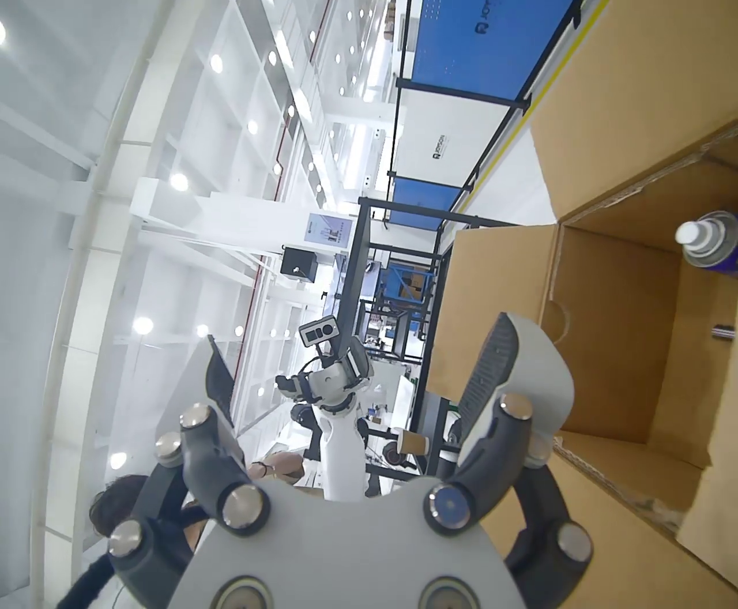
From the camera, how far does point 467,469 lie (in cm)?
6.6

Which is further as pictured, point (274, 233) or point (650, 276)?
point (274, 233)

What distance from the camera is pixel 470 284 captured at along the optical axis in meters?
0.350

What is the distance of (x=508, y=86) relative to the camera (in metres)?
1.905

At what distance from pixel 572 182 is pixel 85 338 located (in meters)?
3.938

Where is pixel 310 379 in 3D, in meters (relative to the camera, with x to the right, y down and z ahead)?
(-0.077, 0.111, 0.409)

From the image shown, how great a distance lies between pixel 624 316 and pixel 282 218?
3.852m

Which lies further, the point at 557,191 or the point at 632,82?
the point at 557,191

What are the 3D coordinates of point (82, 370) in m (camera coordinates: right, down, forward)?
(-2.884, 0.665, 2.703)

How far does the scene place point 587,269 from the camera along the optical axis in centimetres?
29.2

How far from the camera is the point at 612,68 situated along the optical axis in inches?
7.11

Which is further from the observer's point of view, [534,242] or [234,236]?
[234,236]

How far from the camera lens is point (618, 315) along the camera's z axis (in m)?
0.286

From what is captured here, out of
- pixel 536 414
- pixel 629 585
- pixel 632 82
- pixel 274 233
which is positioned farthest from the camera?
pixel 274 233

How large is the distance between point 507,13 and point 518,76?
457 mm

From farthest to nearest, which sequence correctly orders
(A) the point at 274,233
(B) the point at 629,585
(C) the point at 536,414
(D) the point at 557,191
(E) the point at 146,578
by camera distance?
(A) the point at 274,233 > (D) the point at 557,191 > (B) the point at 629,585 > (C) the point at 536,414 > (E) the point at 146,578

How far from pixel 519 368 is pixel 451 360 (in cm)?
28.8

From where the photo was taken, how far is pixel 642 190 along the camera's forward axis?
202mm

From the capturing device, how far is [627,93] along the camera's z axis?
177 mm

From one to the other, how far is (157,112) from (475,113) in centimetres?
309.7

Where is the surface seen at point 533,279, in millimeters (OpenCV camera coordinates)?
(192, -27, 306)

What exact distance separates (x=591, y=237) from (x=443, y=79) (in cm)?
233.6

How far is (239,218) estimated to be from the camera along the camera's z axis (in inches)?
145.89
